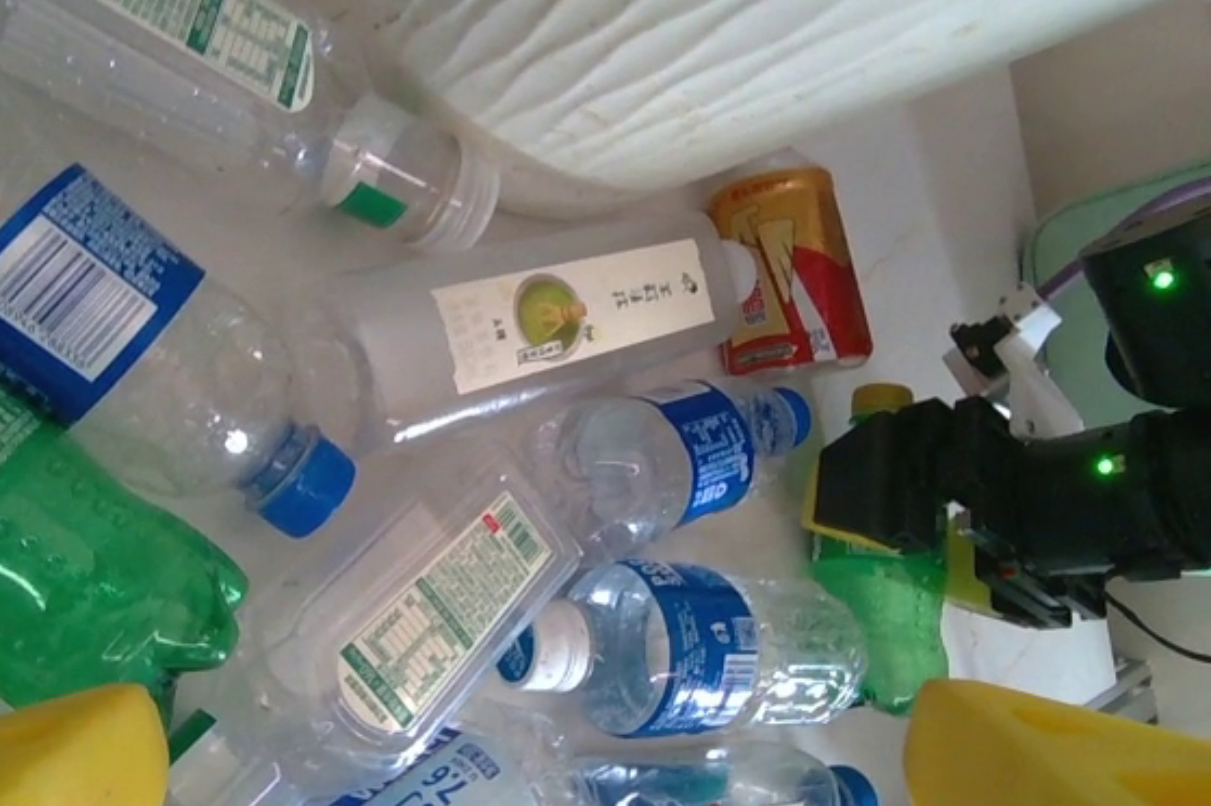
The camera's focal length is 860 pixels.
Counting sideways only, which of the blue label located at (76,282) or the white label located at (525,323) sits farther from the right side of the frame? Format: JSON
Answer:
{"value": "the blue label"}
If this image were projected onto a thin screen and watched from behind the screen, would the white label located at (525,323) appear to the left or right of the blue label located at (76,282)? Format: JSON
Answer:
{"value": "left"}
